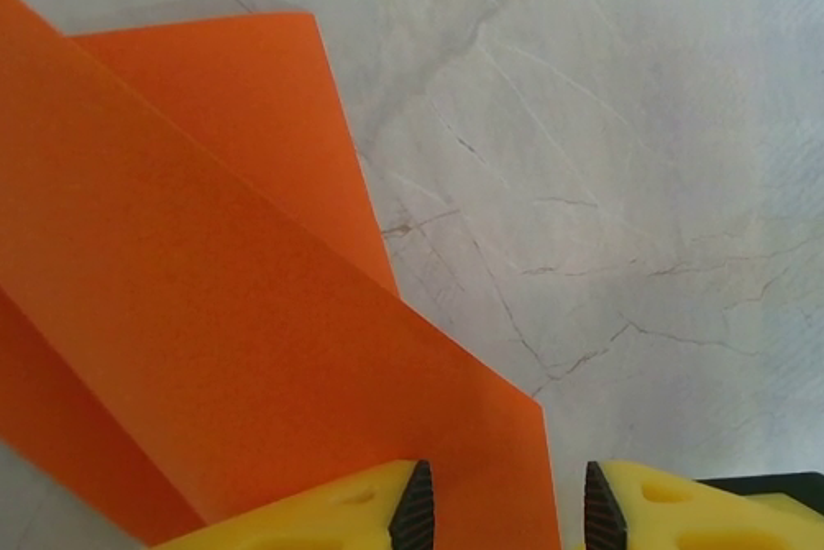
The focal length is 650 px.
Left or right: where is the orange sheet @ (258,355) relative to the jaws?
Left
